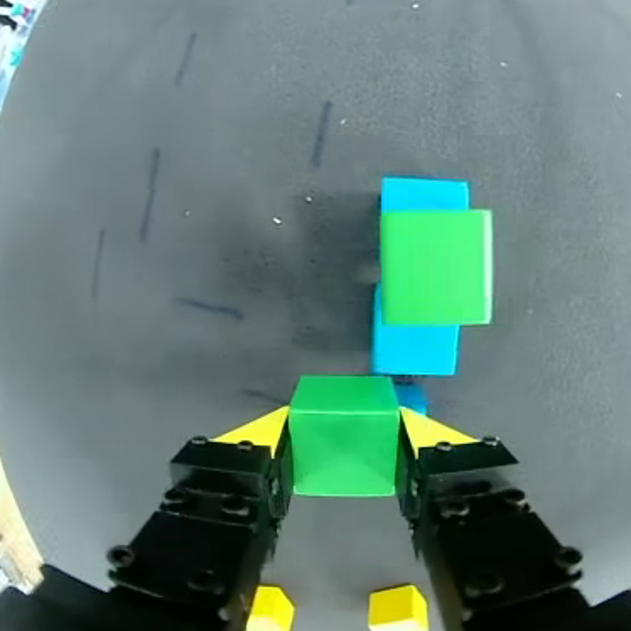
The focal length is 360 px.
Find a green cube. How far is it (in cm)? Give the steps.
Pixel: (434, 252)
Edge pixels: (436, 211), (436, 324)
Apparent span = 324 - 211 = 113 px
Physical span ≈ 3.0 cm
Depth = focal length × physical span / apparent span = 360 × 3.0 / 113 = 9.6 cm
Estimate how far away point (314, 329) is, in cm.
15.5
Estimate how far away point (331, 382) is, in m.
0.113
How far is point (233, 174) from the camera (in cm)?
15.4
